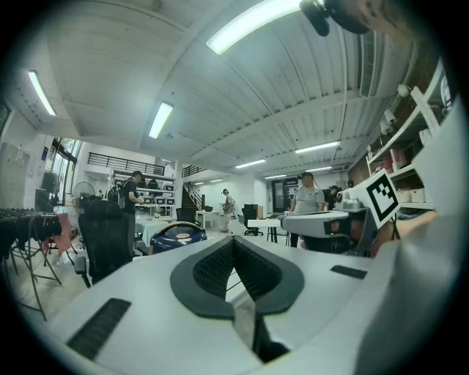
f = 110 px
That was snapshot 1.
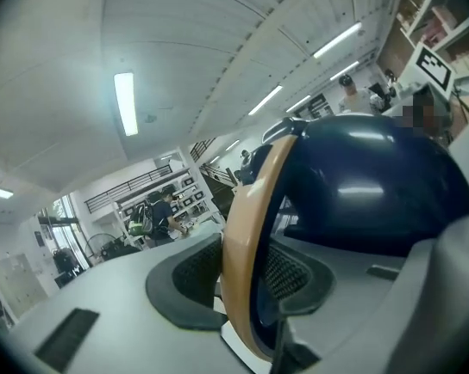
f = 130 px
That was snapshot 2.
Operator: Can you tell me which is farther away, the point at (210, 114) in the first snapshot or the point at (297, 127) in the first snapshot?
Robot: the point at (297, 127) in the first snapshot
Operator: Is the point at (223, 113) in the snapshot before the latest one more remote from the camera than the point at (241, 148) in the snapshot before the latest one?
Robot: no
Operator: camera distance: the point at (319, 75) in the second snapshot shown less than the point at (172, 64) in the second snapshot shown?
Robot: no
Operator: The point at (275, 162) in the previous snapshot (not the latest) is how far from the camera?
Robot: 4.79 meters
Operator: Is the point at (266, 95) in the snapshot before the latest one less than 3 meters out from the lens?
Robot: yes
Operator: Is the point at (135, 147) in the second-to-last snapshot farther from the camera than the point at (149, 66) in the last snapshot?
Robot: yes
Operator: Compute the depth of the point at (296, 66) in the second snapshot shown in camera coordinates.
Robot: 2.25 meters
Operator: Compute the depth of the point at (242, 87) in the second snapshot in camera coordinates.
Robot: 2.47 meters
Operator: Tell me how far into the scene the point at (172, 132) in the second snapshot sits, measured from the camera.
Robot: 2.99 meters
